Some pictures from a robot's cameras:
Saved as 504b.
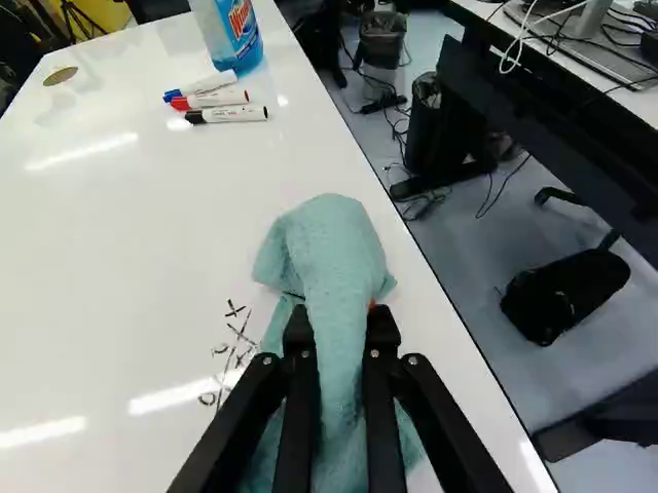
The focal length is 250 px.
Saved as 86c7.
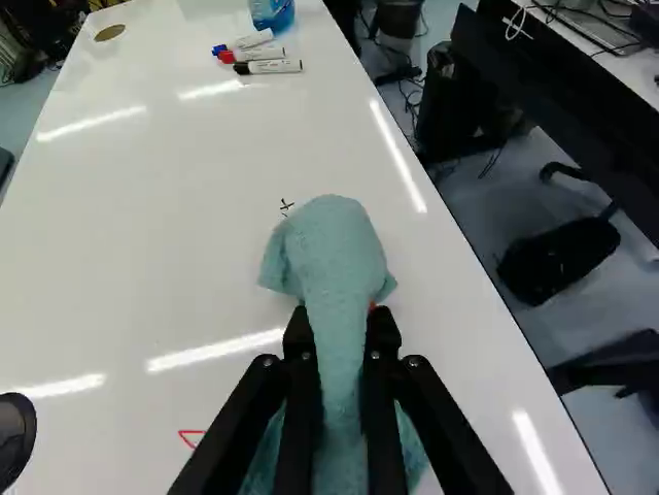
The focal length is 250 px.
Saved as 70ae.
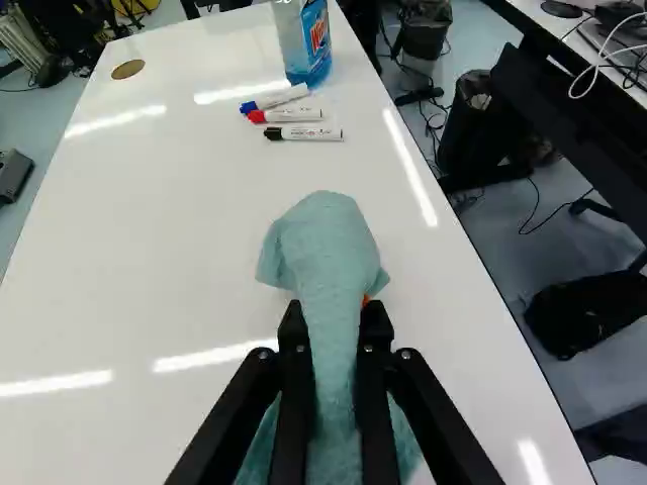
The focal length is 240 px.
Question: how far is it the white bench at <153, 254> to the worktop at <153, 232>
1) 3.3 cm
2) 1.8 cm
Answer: 1

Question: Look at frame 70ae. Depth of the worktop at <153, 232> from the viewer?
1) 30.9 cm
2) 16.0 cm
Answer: 1

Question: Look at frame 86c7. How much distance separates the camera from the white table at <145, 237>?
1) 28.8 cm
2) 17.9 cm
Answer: 1

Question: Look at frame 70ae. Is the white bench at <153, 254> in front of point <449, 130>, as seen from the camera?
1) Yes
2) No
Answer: 1

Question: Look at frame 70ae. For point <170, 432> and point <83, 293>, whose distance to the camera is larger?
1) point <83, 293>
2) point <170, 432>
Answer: 1

